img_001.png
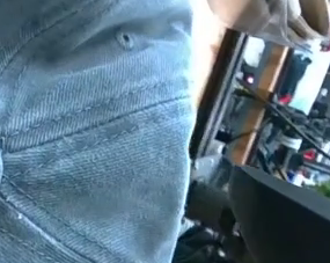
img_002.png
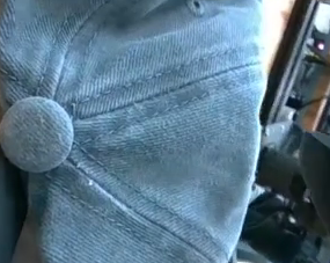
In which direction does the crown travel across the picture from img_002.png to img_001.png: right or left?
Left.

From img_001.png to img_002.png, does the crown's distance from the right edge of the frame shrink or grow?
Shrink.

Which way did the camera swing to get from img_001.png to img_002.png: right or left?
Left.

